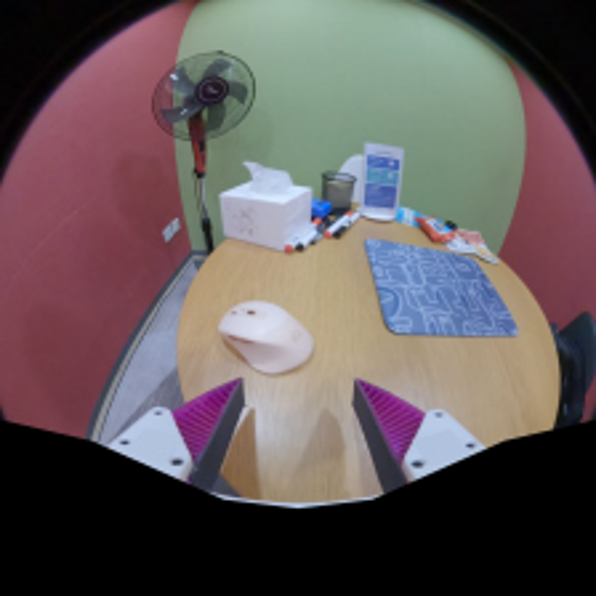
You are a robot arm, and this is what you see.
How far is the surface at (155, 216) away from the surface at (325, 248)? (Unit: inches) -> Roughly 46.3 inches.
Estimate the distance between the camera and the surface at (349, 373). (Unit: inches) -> Roughly 9.5 inches.
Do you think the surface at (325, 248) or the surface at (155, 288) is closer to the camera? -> The surface at (325, 248).
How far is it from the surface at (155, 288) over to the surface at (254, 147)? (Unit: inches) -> Roughly 40.1 inches.
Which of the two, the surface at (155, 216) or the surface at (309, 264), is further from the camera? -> The surface at (155, 216).
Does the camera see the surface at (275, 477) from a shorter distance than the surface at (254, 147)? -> Yep.
